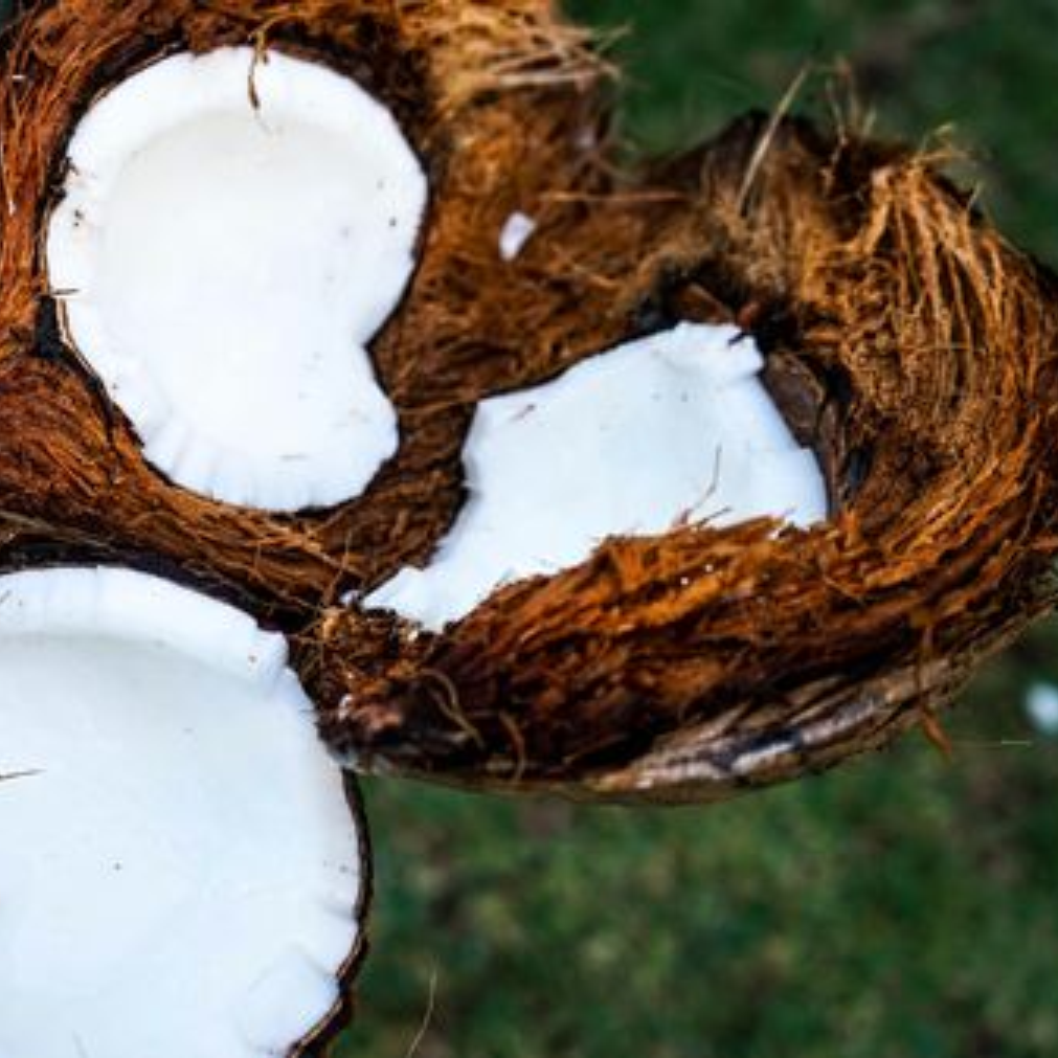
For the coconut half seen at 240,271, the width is 78 millimeters.
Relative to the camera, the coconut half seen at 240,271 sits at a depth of 622 millimeters.
